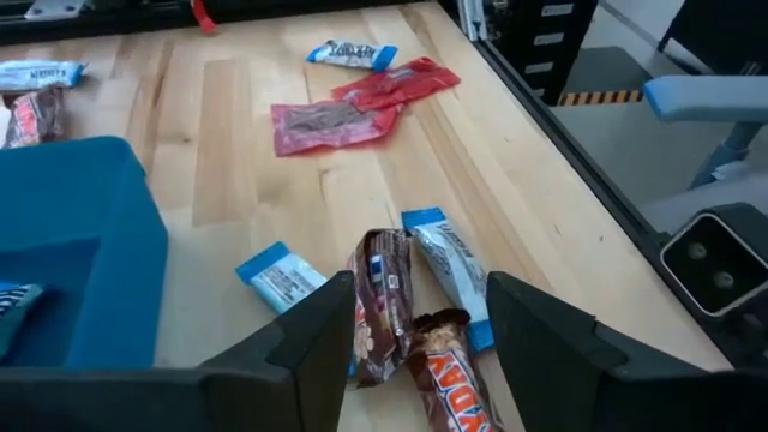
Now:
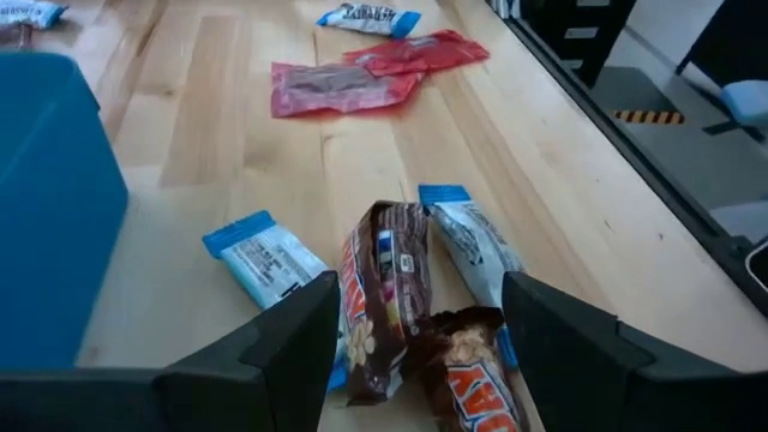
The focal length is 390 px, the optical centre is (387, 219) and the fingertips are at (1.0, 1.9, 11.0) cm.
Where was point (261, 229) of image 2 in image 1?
[279, 258]
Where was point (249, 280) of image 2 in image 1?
[274, 300]
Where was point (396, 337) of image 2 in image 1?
[387, 338]
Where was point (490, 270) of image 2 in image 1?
[458, 279]
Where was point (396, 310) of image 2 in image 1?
[386, 318]
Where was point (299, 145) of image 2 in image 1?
[301, 180]
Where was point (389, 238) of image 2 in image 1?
[379, 261]
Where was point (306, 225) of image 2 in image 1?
[314, 250]
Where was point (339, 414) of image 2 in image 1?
[351, 394]
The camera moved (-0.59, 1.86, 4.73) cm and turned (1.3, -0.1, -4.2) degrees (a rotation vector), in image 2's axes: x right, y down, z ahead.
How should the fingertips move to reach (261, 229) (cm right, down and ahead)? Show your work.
Same point in image 1: (279, 258)
Lens distortion: small
With the camera's turn undone = (279, 258) rotated by (-1.3, 0.1, 4.2) degrees = (277, 259)
Shift in y = 259 - 229 = 30 px
Pixels from centre = 259 - 219 = 40 px
Depth = (focal length × move down - pixels from centre × move ahead) / shift = (390 × 1.86 - 40 × 4.73) / 30 = (725.4 - 189.2) / 30 = 536.2 / 30 = 17.9 cm
Right of the camera = (x - centre x) × depth / focal length = (261 - 387) × 17.9 / 390 = -5.8 cm
Down from the camera = (y - centre y) × depth / focal length = (229 - 219) × 17.9 / 390 = 0.5 cm
From the fingertips = (right, down, depth) - fingertips = (-5.8, 0.5, 17.9) - (1.0, 1.9, 11.0) = (-6.8, -1.4, 6.9) cm
If I closed now, would that point be between the fingertips? no
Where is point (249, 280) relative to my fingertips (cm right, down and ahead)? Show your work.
Same point in image 1: (274, 300)
Lens distortion: small
With the camera's turn undone = (274, 300) rotated by (-1.3, 0.1, 4.2) degrees = (268, 301)
Shift in y = 301 - 280 = 21 px
Pixels from centre = 301 - 219 = 82 px
Depth = (focal length × move down - pixels from centre × move ahead) / shift = (390 × 1.86 - 82 × 4.73) / 21 = (725.4 - 387.86) / 21 = 337.54 / 21 = 16.1 cm
Right of the camera = (x - centre x) × depth / focal length = (249 - 387) × 16.1 / 390 = -5.7 cm
Down from the camera = (y - centre y) × depth / focal length = (280 - 219) × 16.1 / 390 = 2.5 cm
From the fingertips = (right, down, depth) - fingertips = (-5.7, 2.5, 16.1) - (1.0, 1.9, 11.0) = (-6.7, 0.6, 5.1) cm
If I closed now, would that point be between the fingertips? no
